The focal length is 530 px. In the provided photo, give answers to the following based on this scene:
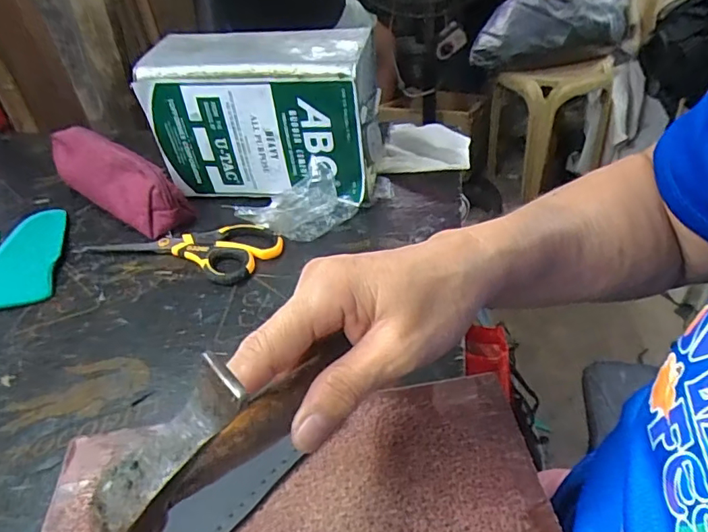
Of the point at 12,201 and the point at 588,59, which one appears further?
the point at 588,59

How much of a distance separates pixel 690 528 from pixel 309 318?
16.6 centimetres

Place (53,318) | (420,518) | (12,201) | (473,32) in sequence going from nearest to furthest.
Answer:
(420,518) < (53,318) < (12,201) < (473,32)

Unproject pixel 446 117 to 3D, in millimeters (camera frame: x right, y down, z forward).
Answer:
(295, -471, 1679)

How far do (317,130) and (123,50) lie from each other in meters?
2.33

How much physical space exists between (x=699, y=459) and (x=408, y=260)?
136 millimetres

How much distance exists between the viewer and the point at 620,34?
1.46 m

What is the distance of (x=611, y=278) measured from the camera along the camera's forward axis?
12.42 inches

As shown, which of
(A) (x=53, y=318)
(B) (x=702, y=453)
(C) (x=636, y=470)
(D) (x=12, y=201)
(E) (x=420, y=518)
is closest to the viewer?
(B) (x=702, y=453)

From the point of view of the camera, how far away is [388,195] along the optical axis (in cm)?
57.9

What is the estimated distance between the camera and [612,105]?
1532 mm

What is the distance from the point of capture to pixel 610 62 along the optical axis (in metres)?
1.50

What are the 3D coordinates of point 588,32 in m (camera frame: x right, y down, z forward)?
(0.618, -0.615, 1.388)

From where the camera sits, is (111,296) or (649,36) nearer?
(111,296)

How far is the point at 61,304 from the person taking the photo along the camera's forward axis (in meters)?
0.50

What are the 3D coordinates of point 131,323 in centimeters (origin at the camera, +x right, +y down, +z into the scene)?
(-19.9, 5.2, 47.2)

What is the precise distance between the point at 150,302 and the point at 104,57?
229.3 cm

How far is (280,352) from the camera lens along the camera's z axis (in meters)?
0.22

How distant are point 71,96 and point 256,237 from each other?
1711mm

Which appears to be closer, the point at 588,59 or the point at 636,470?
the point at 636,470

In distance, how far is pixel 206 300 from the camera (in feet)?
1.59

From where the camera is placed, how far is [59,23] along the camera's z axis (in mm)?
2035
